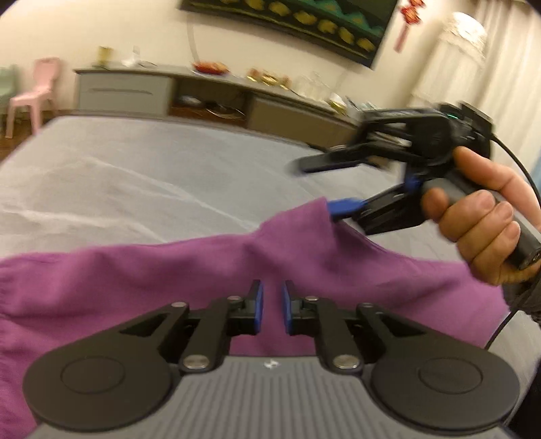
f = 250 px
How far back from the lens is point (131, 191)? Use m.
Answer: Looks like 0.26 metres.
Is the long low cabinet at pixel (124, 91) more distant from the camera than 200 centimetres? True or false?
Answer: False
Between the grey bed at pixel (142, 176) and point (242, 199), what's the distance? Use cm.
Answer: I get 14 centimetres.
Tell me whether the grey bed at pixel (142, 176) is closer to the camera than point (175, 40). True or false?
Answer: True
